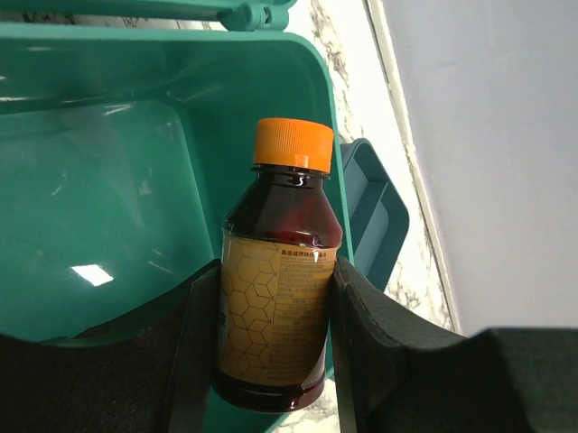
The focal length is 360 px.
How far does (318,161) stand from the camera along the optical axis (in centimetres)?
11.9

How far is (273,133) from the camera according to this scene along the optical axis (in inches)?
4.62

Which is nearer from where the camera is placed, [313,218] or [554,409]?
[554,409]

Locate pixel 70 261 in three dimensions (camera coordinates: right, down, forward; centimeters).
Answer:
(-12.4, 2.2, 19.6)

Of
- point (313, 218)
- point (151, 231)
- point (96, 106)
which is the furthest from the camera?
point (151, 231)

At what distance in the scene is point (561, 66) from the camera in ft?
1.131

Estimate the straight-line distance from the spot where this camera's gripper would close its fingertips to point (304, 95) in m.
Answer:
0.083

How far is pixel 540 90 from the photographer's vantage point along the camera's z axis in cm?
36.8

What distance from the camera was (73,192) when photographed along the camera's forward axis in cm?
19.4

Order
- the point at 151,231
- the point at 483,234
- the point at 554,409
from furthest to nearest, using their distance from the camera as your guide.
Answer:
the point at 483,234, the point at 151,231, the point at 554,409

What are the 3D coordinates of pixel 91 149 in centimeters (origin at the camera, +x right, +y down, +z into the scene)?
(-11.4, -4.1, 19.9)

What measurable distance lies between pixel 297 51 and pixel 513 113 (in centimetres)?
35.8

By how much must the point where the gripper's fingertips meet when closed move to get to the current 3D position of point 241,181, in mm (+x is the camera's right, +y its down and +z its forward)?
(-24, -43, 71)

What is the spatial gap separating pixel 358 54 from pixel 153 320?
0.373 meters

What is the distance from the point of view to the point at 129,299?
0.222 meters

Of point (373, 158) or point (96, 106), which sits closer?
point (96, 106)

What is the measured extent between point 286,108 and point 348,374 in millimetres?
132

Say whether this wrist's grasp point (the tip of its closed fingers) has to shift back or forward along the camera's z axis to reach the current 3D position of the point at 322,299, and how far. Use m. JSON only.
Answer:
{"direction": "back", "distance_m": 0.029}

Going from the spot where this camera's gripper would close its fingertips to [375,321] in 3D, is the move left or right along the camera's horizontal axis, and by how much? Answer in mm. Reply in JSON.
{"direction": "right", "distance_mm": 26}

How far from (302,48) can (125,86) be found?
0.309ft

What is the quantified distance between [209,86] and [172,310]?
14.3 centimetres

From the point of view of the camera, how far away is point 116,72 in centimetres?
13.8

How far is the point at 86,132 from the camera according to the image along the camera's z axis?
19.6cm

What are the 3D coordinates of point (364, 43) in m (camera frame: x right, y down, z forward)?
(0.078, -0.193, 0.383)

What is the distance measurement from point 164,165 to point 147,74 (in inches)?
3.31

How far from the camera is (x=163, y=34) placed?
0.330 ft
